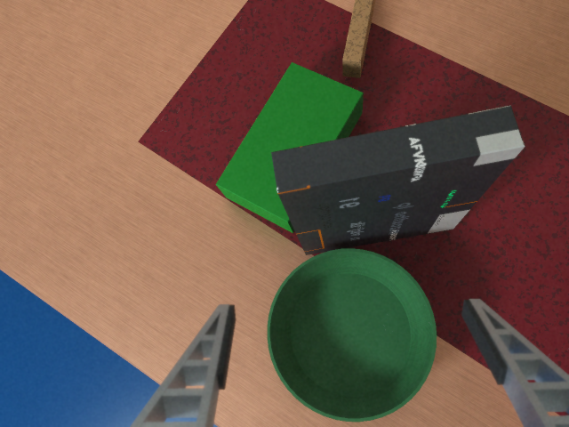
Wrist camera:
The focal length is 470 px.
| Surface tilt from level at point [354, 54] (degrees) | 0 |
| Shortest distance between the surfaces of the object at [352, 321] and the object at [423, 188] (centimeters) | 0.9 |
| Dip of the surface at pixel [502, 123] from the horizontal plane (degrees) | 0 |
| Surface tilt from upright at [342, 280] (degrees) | 90 |
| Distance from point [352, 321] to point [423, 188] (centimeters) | 17.3 |
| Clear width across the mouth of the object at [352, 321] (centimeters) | 13.9 |
